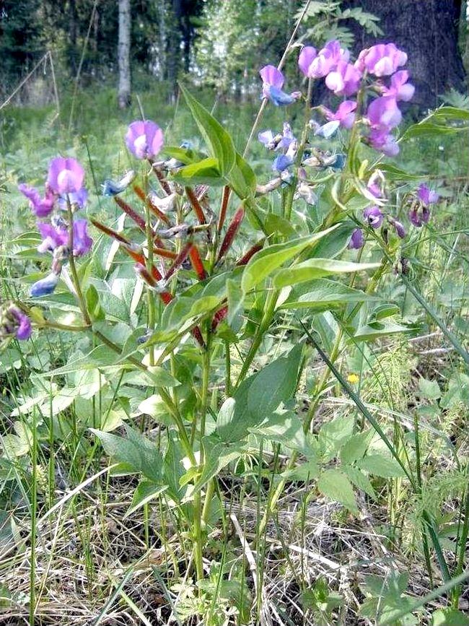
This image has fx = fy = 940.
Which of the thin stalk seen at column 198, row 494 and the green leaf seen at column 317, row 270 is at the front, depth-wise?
the green leaf

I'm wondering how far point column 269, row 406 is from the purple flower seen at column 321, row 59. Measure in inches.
6.9 inches

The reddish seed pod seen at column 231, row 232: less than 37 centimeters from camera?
no

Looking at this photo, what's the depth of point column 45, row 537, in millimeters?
580 millimeters

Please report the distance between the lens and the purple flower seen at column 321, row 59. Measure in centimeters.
46.5 centimeters

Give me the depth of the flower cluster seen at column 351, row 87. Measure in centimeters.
45.1 centimeters

